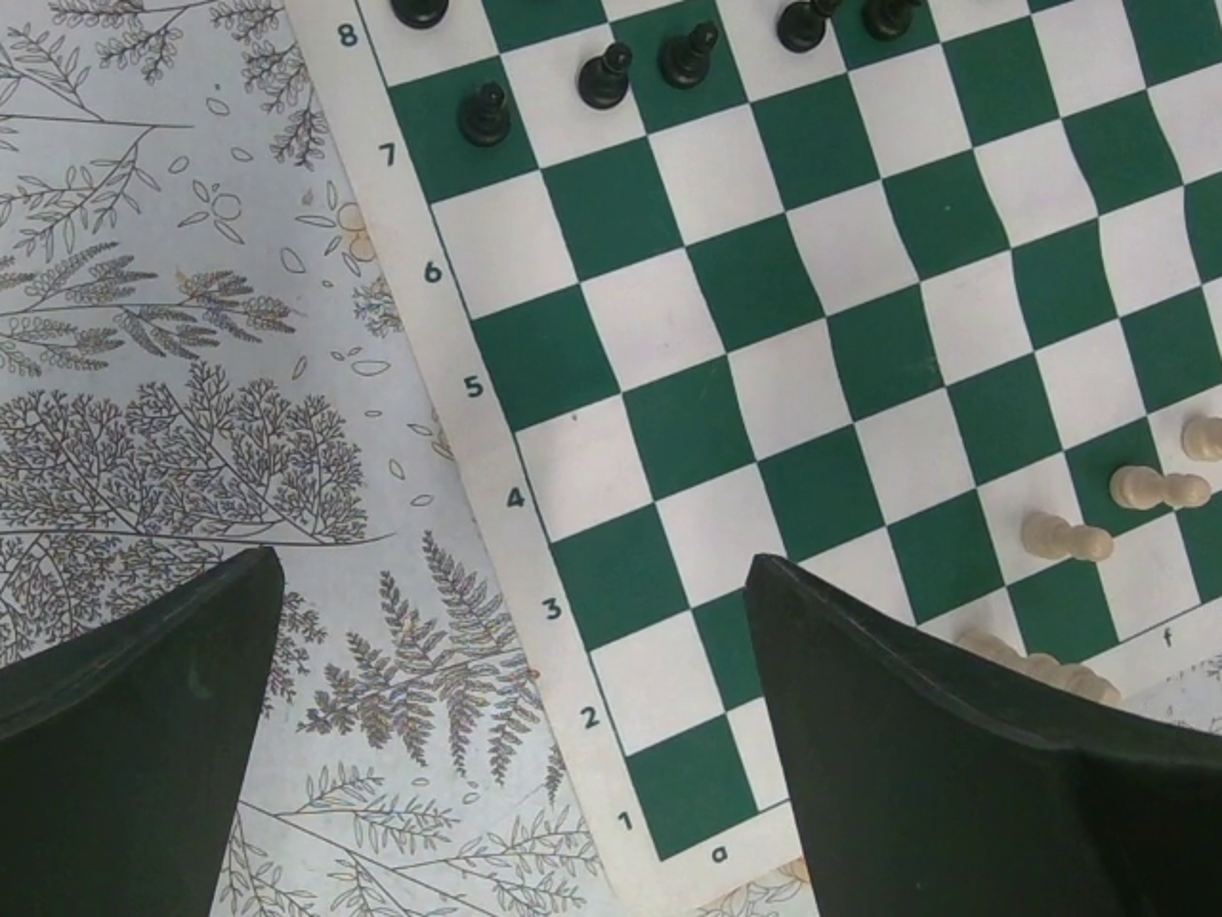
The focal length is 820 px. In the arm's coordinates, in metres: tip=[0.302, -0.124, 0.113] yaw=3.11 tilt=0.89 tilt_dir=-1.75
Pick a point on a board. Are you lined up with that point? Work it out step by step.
Board: pixel (820, 300)
Where the gripper would land if lowered straight down: (459, 527)
Gap right in the image ≈ 0.119 m
Gap up in the image ≈ 0.075 m
Image right, in the arm's axes = (cos(yaw), sin(yaw)) = (cos(3.11), sin(3.11)) = (-1.000, 0.032)
Image up, in the arm's axes = (-sin(yaw), cos(yaw)) = (-0.032, -1.000)
Move = gap right · image right + gap up · image up = 0.119 · (-1.000, 0.032) + 0.075 · (-0.032, -1.000) = (-0.121, -0.071) m
New position = tip + move = (0.302, -0.124) + (-0.121, -0.071) = (0.181, -0.195) m
Distance to move = √((-0.121)² + (-0.071)²) = 0.140 m
Lined up (within 0.02 m)? 0.140 ≥ 0.02, so no
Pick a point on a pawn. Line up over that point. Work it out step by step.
Pawn: pixel (1213, 438)
Where the gripper would land if lowered straight down: (459, 527)
Gap right in the image ≈ 0.266 m
Gap up in the image ≈ 0.030 m
Image right, in the arm's axes = (cos(yaw), sin(yaw)) = (cos(3.11), sin(3.11)) = (-1.000, 0.032)
Image up, in the arm's axes = (-sin(yaw), cos(yaw)) = (-0.032, -1.000)
Move = gap right · image right + gap up · image up = 0.266 · (-1.000, 0.032) + 0.030 · (-0.032, -1.000) = (-0.267, -0.021) m
New position = tip + move = (0.302, -0.124) + (-0.267, -0.021) = (0.035, -0.145) m
Distance to move = √((-0.267)² + (-0.021)²) = 0.268 m
Lined up to begin with (within 0.02 m)? 0.268 ≥ 0.02, so no
